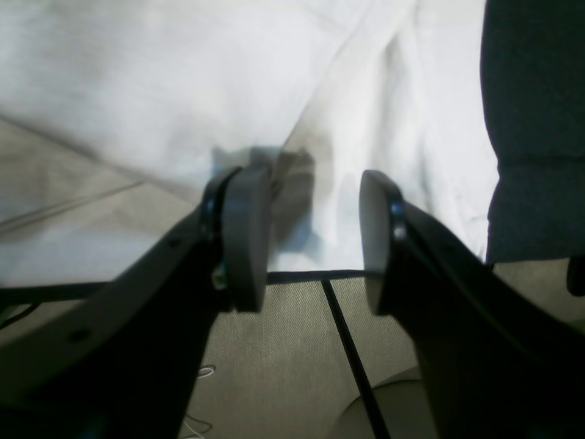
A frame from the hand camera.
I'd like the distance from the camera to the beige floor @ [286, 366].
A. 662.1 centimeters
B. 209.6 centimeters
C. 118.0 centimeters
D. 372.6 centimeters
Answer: C
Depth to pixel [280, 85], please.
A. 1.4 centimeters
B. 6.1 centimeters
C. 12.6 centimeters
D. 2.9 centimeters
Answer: C
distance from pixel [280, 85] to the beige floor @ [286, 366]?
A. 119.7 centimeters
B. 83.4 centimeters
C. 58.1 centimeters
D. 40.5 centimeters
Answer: A
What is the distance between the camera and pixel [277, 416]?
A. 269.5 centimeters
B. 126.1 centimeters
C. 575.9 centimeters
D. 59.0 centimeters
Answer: B
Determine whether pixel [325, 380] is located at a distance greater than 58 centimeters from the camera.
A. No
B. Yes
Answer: B
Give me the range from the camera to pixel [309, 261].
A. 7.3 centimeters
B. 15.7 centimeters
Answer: B
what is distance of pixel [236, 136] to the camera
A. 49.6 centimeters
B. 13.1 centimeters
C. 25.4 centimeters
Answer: B
